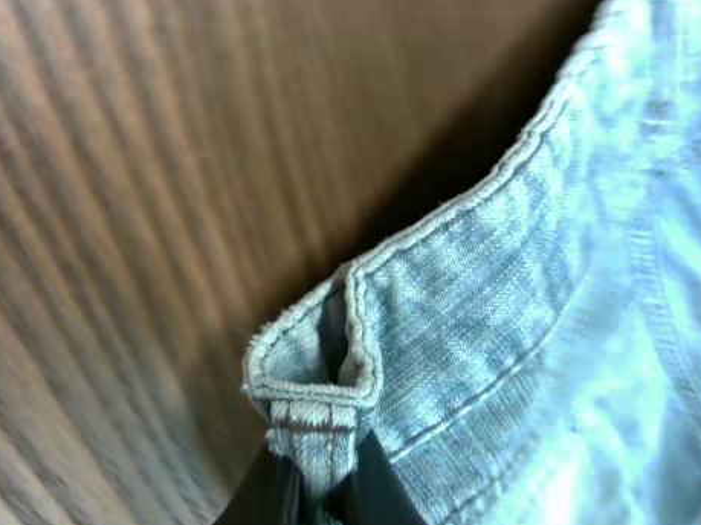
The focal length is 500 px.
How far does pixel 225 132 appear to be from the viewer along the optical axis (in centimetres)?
10.3

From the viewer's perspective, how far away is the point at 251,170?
0.109 metres

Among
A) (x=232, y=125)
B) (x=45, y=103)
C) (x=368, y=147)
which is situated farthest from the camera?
(x=368, y=147)

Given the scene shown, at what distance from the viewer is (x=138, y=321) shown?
10.6 centimetres

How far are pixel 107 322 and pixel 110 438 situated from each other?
30 mm

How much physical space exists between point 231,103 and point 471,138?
0.073 m

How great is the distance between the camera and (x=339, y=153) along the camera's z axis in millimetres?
121

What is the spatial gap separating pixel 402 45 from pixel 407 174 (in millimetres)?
33

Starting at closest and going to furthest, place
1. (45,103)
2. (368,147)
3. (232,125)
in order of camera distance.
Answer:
(45,103)
(232,125)
(368,147)

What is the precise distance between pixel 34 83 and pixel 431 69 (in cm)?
9.0

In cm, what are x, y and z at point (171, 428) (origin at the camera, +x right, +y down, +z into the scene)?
(-4.4, 4.1, 11.9)

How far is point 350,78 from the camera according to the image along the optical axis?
0.116m

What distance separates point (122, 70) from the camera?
89 millimetres

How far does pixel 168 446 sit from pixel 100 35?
0.093m

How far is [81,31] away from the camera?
0.083 m

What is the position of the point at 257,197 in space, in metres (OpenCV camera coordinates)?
(-0.021, -0.015, 0.112)

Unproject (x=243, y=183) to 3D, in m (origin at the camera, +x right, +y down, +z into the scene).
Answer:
(-0.024, -0.018, 0.109)

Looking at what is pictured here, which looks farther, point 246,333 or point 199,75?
point 246,333

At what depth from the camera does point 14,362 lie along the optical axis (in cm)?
9.4

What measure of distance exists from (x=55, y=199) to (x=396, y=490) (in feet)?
0.255

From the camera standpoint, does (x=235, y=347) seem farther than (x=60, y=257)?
Yes

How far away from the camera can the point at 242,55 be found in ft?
0.328
